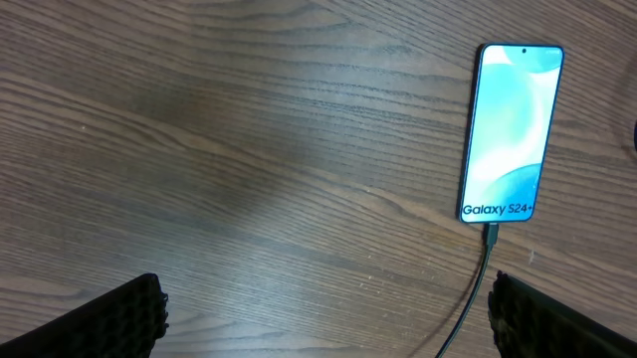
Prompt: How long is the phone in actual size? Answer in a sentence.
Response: Tip to tip, the phone measures about 6.1 inches.

